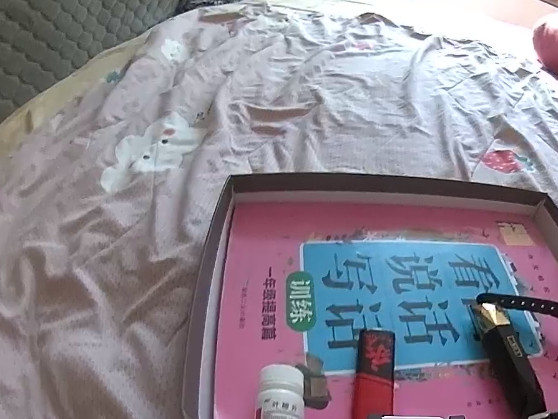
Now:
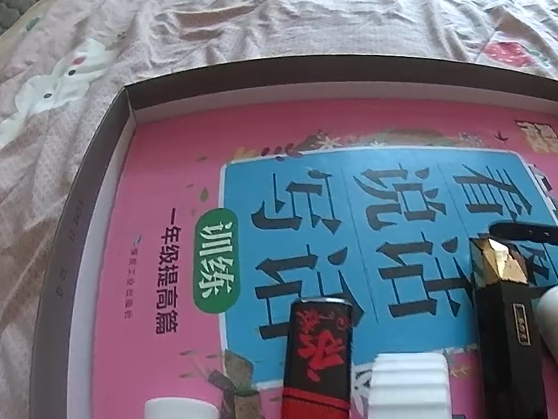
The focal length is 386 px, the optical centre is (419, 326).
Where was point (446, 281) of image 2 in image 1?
[439, 326]
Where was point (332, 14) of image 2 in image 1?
[369, 125]
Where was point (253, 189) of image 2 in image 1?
[322, 262]
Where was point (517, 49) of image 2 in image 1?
[509, 156]
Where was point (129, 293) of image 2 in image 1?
[242, 314]
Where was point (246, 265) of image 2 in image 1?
[319, 306]
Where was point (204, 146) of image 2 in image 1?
[287, 228]
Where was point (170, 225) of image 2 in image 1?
[268, 277]
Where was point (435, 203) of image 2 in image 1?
[435, 279]
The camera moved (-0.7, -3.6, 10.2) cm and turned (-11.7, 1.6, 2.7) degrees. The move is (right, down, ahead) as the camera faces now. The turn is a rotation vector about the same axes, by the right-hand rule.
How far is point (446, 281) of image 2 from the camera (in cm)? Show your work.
Match in image 1: (439, 326)
Lens distortion: small
Corrected for the turn = (439, 326) rotated by (11.7, -1.6, -2.7) degrees = (427, 245)
Shift in y = 245 - 281 = -36 px
Pixels from centre = 245 - 326 = -81 px
Depth = (focal length * move down - pixels from centre * move ahead) / shift = (386 * (-3.6) - (-81) * 10.2) / (-36) = (-1389.6 - (-826.2)) / (-36) = -563.4 / (-36) = 15.6 cm
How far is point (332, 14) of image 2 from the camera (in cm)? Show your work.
Match in image 1: (369, 125)
Lens distortion: too large to triangulate
Depth ≈ 26.0 cm
